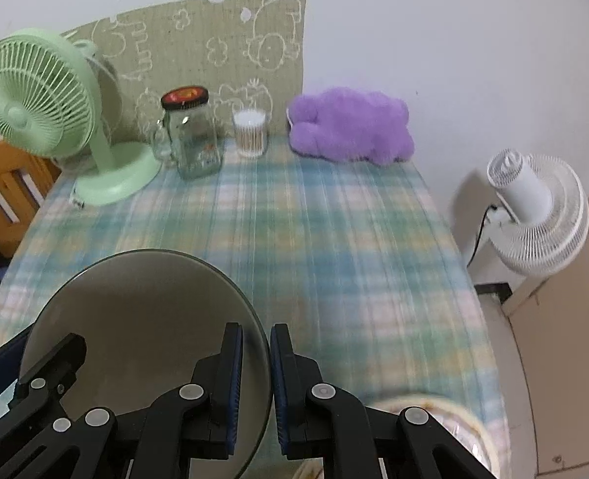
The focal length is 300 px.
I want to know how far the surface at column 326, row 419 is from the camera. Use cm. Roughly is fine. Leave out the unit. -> 7
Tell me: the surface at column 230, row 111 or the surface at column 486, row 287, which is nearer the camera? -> surface at column 230, row 111
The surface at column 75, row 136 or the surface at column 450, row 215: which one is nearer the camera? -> surface at column 75, row 136
